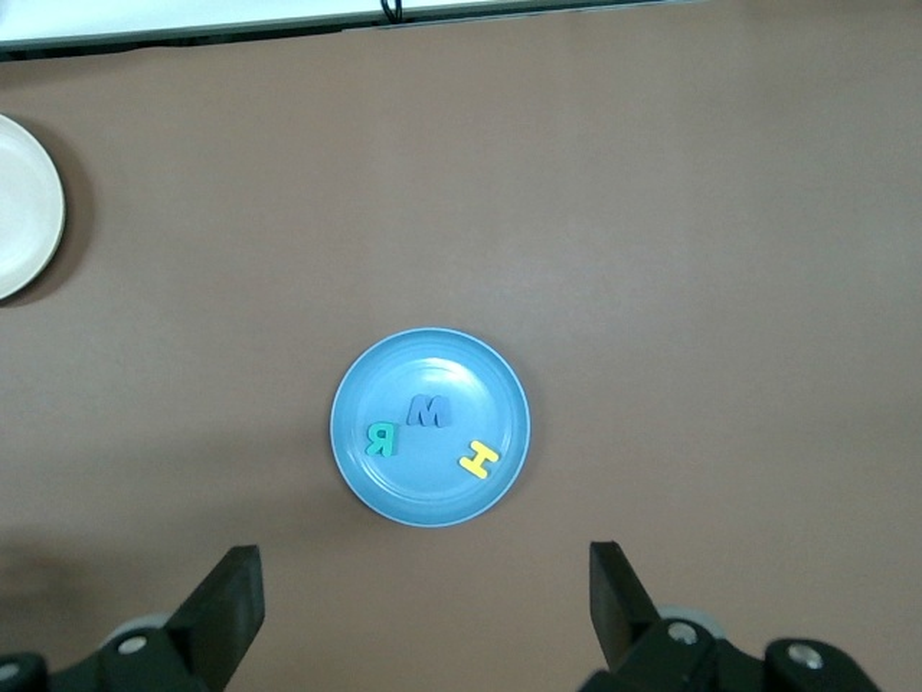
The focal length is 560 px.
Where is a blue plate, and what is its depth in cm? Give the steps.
Position in the image: (434, 490)
Edges: (330, 427), (530, 427)
Span in pixels = 530 - 330 = 200 px
Actual span ~ 19.8 cm
Depth = focal length * actual span / span in pixels = 560 * 19.8 / 200 = 55.4 cm
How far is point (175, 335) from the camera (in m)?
0.569
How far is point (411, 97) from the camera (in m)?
0.579
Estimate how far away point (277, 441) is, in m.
0.570
